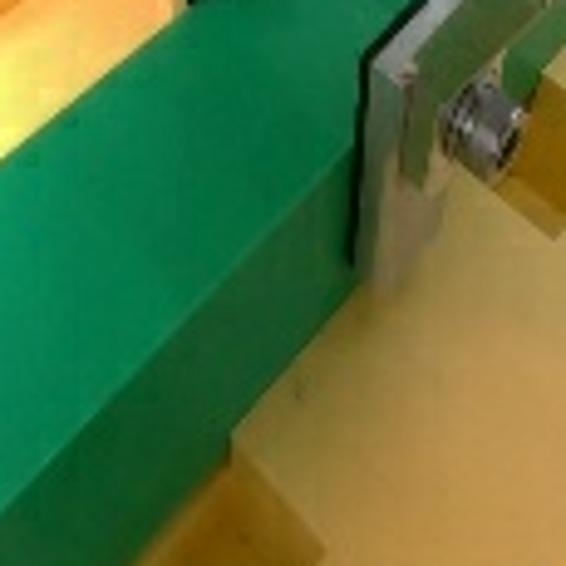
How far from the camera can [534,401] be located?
0.454 ft

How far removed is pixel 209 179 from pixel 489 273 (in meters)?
0.064

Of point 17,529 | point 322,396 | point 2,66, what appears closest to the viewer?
point 17,529

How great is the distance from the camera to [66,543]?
0.343ft

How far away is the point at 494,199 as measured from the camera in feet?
0.531

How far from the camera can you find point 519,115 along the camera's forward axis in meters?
0.111

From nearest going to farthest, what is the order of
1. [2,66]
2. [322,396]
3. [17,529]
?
1. [17,529]
2. [322,396]
3. [2,66]

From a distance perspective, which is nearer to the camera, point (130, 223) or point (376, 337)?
point (130, 223)

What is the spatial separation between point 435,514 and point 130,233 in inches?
2.39

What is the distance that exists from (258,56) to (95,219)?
0.036 m

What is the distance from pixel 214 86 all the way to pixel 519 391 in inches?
2.67

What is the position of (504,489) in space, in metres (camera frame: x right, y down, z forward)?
(0.037, 0.026, 0.130)

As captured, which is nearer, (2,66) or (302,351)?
(302,351)

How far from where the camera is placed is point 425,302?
14.8 centimetres

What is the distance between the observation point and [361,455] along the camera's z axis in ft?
0.432

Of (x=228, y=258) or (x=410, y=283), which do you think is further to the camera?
(x=410, y=283)

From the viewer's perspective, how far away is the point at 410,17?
11.4cm

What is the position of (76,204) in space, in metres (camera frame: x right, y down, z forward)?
(-0.030, -0.009, 0.112)

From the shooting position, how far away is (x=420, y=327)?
145 mm

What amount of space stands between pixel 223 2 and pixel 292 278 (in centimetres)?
4.0

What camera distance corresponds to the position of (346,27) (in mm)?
133

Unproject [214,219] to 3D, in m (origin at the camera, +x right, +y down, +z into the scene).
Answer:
(-0.010, -0.007, 0.112)
